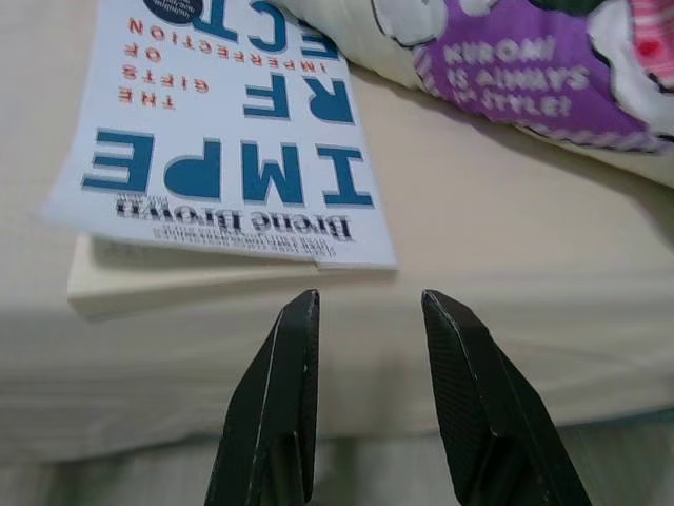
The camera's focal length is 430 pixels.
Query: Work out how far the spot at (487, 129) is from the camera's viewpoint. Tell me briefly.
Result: 270 mm from the camera.
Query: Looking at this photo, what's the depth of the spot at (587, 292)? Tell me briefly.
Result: Roughly 222 mm from the viewpoint.
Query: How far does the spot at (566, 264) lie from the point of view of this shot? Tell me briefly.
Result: Estimated at 224 mm.
